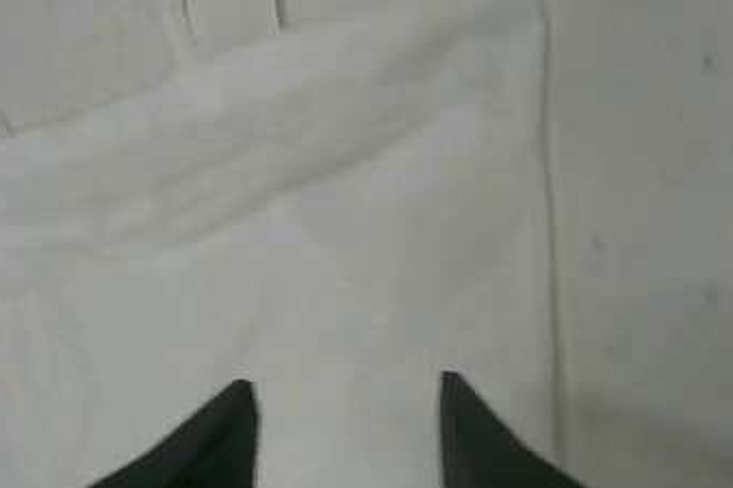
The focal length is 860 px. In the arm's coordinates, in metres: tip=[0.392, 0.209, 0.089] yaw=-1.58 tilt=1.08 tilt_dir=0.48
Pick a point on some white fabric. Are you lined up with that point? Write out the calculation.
White fabric: pixel (311, 217)
Where the gripper would land, going straight down: (540, 370)
Error right in the image: about -0.071 m
Error up in the image: about 0.040 m
Image right, in the arm's axes = (cos(yaw), sin(yaw)) = (cos(-1.58), sin(-1.58)) = (-0.009, -1.000)
Image up, in the arm's axes = (-sin(yaw), cos(yaw)) = (1.000, -0.009)
Move = error right * image right + error up * image up = -0.071 * (-0.009, -1.000) + 0.040 * (1.000, -0.009) = (0.041, 0.071) m
Target = tip + move = (0.392, 0.209) + (0.041, 0.071) = (0.433, 0.280) m
Distance to move = sqrt(0.041^2 + 0.071^2) = 0.082 m
Lined up (within 0.02 m)? 0.082 >= 0.02, so no
